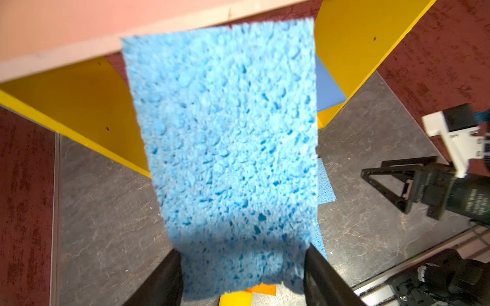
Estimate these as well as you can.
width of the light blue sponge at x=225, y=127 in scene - 2.9 inches
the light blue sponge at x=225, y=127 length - 4.4 inches
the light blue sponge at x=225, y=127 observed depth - 2.8 inches
